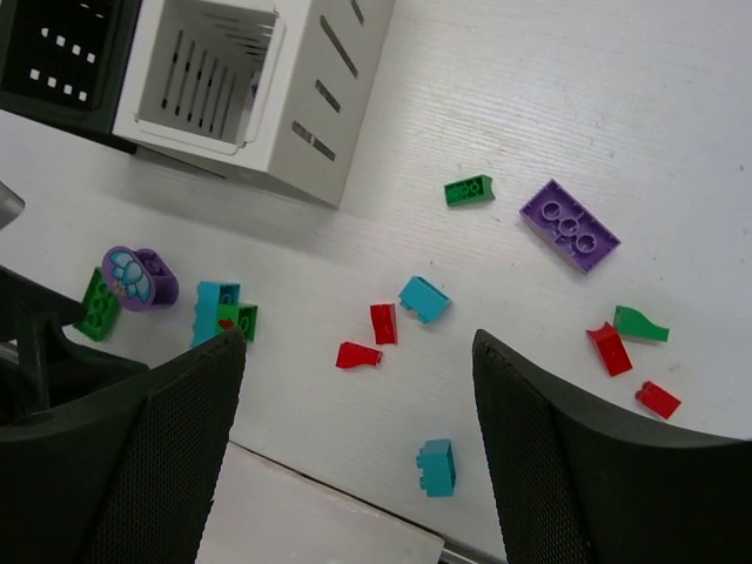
A person facing toward the camera: which side of the green lego near (102, 306) is the glossy red plastic two-by-two brick near (609, 346) on for them, left or right? Format: JSON
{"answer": "left"}
If a tracker's offset is estimated x minus true x (rightward positive), and it put the estimate on the green lego near (102, 306) when the truth was the glossy red plastic two-by-two brick near (609, 346), is the offset positive or negative? Format: JSON
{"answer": "negative"}
